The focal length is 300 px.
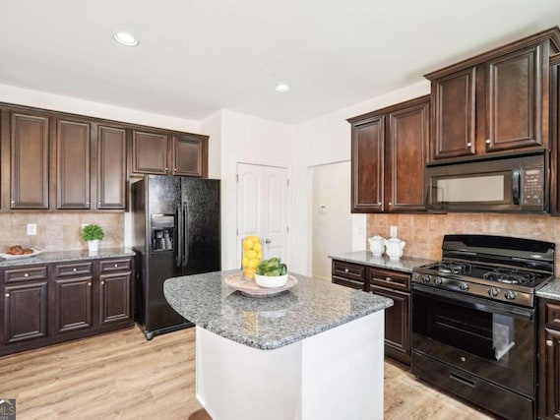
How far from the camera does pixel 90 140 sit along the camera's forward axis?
337cm

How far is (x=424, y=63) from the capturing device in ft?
9.03

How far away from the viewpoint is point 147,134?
376 centimetres

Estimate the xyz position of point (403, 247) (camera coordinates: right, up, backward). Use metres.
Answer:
(1.28, -0.39, -3.18)

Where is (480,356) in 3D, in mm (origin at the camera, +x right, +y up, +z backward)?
(1406, -1030, -2160)

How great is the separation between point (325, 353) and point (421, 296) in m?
1.46

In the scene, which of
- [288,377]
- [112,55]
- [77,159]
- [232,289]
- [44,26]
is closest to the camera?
[288,377]

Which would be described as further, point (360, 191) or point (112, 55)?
point (360, 191)

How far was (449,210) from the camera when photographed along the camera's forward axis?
2.60 meters

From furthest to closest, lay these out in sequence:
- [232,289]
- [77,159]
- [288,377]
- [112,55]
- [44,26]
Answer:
[77,159]
[112,55]
[44,26]
[232,289]
[288,377]

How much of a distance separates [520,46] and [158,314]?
4.02 metres

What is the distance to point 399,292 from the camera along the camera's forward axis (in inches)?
106

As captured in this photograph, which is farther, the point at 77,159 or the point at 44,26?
the point at 77,159

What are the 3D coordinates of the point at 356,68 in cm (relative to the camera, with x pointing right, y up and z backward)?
(71, 133, -283)

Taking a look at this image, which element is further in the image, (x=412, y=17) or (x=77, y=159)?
(x=77, y=159)

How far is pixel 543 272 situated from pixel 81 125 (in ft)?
15.1

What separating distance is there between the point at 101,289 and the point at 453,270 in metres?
3.48

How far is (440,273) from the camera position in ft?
7.77

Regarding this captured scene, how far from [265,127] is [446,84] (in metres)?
2.44

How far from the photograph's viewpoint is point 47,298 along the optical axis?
9.72 ft

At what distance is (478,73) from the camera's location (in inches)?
93.2

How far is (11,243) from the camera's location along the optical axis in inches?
126

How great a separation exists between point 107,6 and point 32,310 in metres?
2.87
